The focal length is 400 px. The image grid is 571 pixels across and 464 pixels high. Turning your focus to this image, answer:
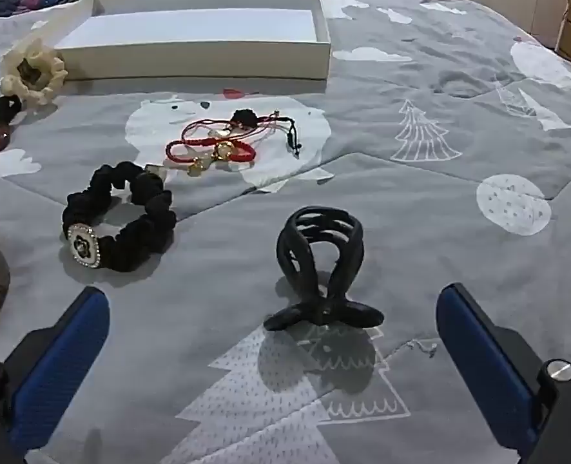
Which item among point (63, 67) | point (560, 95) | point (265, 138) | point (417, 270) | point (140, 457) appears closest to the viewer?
point (140, 457)

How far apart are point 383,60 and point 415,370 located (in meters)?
0.31

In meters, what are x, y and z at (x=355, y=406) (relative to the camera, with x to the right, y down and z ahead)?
(0.027, 0.068, 0.142)

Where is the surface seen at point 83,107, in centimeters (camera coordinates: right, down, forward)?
(-16.8, -9.9, 28.7)

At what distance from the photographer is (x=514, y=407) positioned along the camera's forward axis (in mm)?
69

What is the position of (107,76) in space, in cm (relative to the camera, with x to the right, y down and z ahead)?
(-16.6, -14.0, 32.1)

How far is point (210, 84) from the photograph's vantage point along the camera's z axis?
1.026 ft

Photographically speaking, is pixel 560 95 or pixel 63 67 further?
pixel 560 95

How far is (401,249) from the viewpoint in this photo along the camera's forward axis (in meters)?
0.20

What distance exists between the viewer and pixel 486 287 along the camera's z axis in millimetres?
180

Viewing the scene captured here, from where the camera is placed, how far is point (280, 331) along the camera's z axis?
0.542 ft

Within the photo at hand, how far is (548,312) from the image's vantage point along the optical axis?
16.8 cm

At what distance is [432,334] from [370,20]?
0.42 metres

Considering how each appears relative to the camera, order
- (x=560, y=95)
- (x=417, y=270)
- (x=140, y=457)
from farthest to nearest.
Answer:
(x=560, y=95) > (x=417, y=270) > (x=140, y=457)

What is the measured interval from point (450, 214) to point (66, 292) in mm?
209

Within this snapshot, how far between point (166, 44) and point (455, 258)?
0.910ft

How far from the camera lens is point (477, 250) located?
0.646ft

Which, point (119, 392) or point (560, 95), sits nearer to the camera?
point (119, 392)

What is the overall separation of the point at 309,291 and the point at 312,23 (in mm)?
386

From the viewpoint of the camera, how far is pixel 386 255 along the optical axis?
19.5 cm

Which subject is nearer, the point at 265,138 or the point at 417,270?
the point at 417,270

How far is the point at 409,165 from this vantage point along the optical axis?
0.24 m

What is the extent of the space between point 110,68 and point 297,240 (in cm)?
27.4
